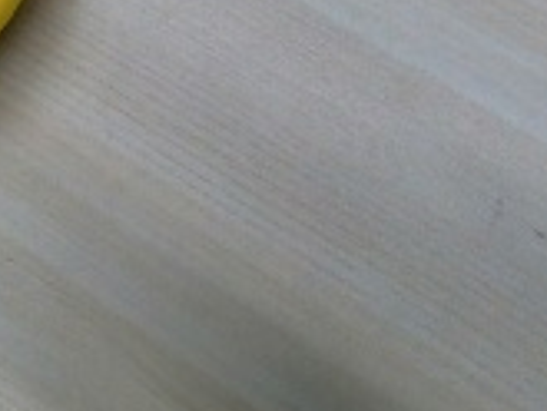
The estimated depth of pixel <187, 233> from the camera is 15.3 cm.
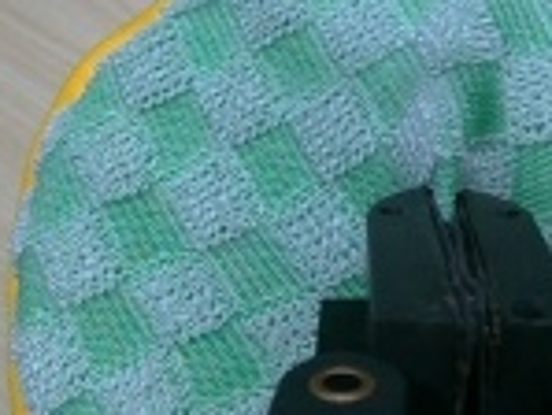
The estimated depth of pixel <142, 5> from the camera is 33.1 cm.
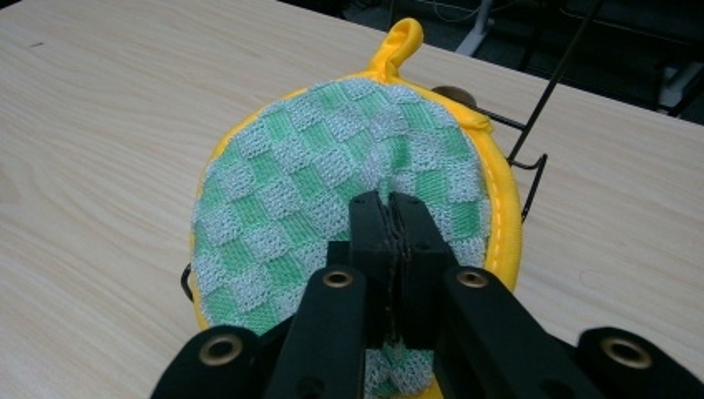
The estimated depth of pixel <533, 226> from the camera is 26.6 cm.
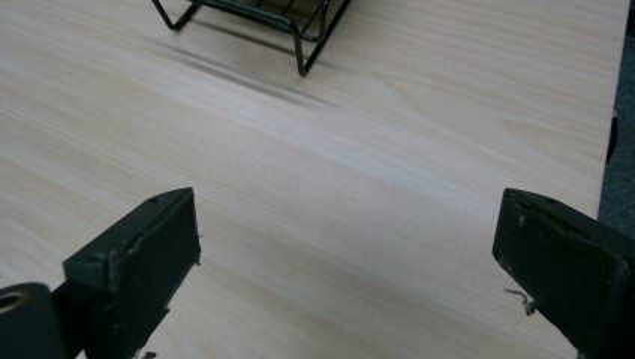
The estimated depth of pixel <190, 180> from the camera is 19.4 cm.
